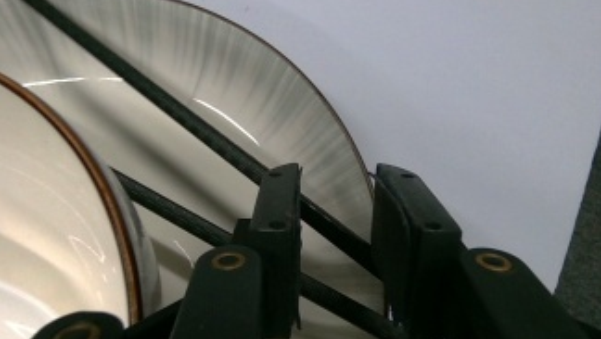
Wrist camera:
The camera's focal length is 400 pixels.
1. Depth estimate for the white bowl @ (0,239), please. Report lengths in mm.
It's roughly 112 mm from the lens.
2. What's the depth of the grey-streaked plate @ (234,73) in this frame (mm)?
That's 135 mm.
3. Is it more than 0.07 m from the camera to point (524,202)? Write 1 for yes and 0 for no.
1
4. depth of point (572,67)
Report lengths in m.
Depth: 0.176 m.
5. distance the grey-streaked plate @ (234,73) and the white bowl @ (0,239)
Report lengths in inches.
Roughly 3.3 in in a straight line.
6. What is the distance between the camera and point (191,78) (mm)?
140 mm.
